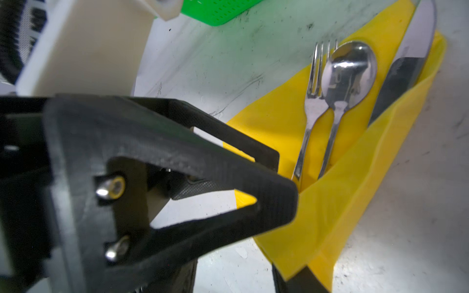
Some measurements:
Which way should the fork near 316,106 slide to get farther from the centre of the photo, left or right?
right
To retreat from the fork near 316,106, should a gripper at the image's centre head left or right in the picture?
left
